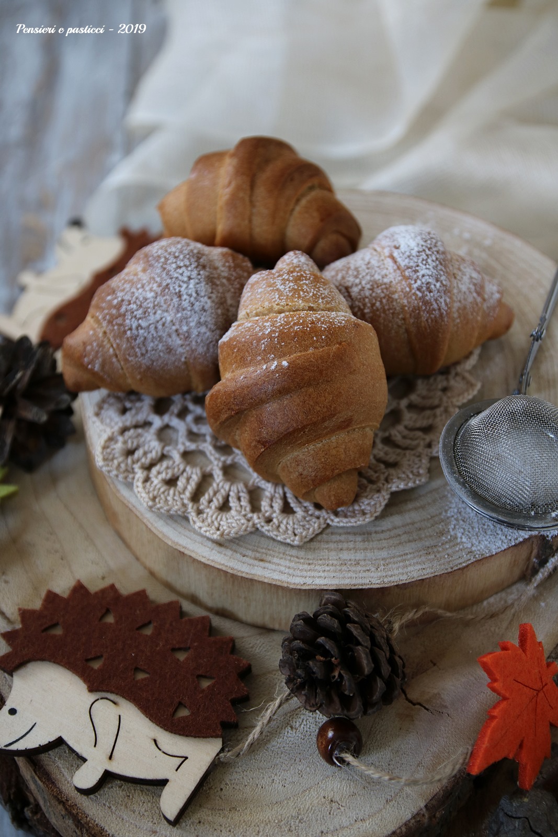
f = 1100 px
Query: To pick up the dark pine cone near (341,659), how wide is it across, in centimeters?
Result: 4.6 cm
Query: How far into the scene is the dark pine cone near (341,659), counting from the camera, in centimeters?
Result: 40.0 cm
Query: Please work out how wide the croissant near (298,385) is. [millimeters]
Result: 71 mm
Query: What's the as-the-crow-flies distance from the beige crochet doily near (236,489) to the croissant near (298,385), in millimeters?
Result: 62 mm
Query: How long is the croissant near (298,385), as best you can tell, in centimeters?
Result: 10.0 cm
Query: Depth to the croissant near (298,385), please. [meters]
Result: 0.423 m
